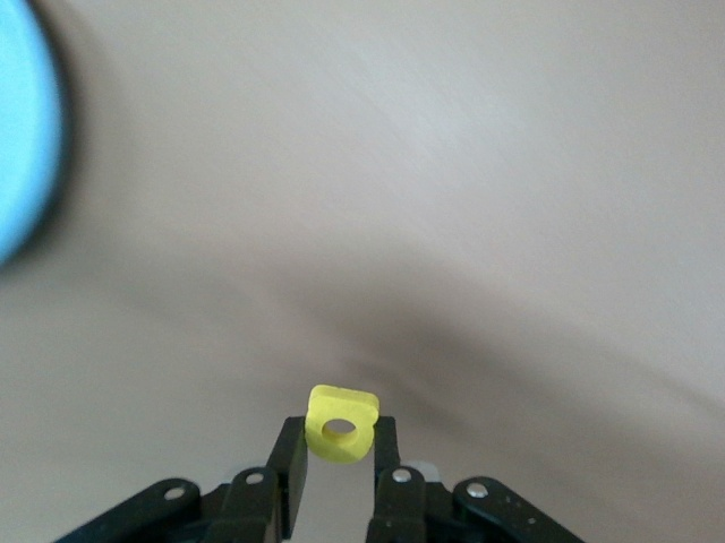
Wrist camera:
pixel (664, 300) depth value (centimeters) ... 22.3
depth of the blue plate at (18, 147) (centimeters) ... 23.8
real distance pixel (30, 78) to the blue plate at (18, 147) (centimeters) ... 4.0
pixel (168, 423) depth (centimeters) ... 26.4
